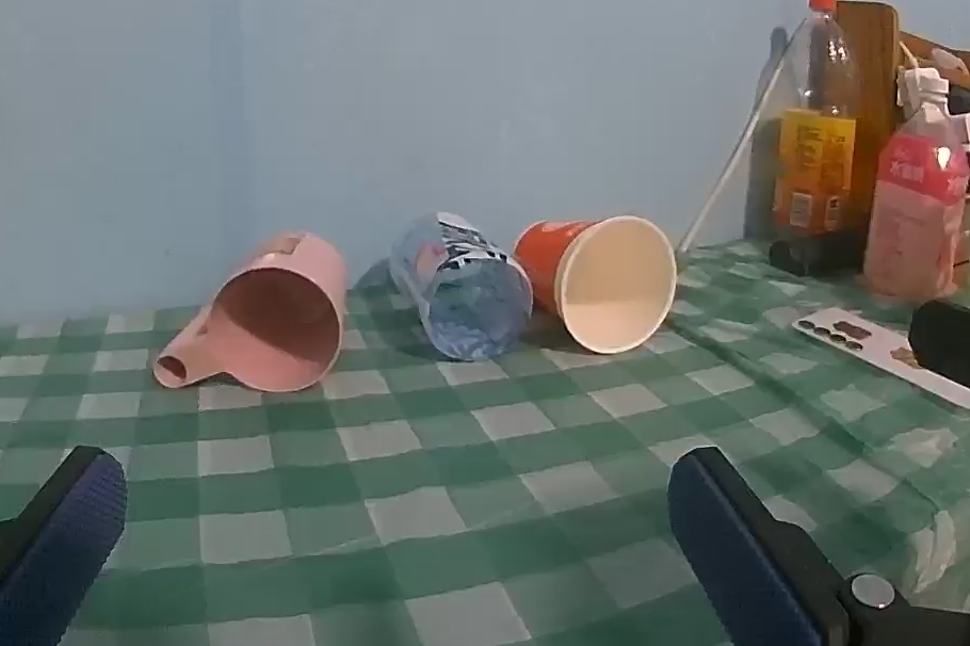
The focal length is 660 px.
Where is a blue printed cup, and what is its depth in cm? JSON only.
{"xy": [464, 285], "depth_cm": 38.7}
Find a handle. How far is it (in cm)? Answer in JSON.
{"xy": [203, 353], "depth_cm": 35.4}
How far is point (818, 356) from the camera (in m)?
0.370
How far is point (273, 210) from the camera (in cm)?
48.6
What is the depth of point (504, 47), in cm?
50.5
